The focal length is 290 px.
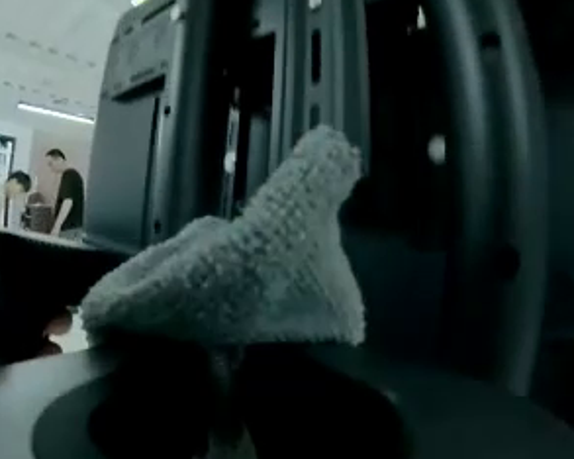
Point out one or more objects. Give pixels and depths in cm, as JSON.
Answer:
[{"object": "curved uprights", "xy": [467, 69], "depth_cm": 11.9}, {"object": "grey cloth", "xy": [241, 265], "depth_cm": 8.7}]

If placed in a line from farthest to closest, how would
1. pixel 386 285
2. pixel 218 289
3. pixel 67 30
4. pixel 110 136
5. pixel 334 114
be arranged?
pixel 67 30
pixel 110 136
pixel 386 285
pixel 334 114
pixel 218 289

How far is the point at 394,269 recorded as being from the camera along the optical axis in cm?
23.1

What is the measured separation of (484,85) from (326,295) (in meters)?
0.11

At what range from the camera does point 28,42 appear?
201.3 centimetres

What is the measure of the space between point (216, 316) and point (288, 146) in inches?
5.94

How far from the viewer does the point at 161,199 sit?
210mm

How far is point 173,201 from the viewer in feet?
0.69

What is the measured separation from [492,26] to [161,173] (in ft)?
0.74

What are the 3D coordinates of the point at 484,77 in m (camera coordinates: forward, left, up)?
(0.113, -0.092, 0.064)

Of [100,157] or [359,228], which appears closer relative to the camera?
[359,228]

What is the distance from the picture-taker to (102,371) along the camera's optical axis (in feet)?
0.21

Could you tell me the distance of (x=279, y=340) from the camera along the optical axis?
0.321ft

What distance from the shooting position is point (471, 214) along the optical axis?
128 millimetres

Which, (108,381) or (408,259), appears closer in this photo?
(108,381)

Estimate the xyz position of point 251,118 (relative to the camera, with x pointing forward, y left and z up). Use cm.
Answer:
(29.2, 3.5, 11.5)

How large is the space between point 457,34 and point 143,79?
34.5 cm

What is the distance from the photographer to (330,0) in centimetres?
18.5
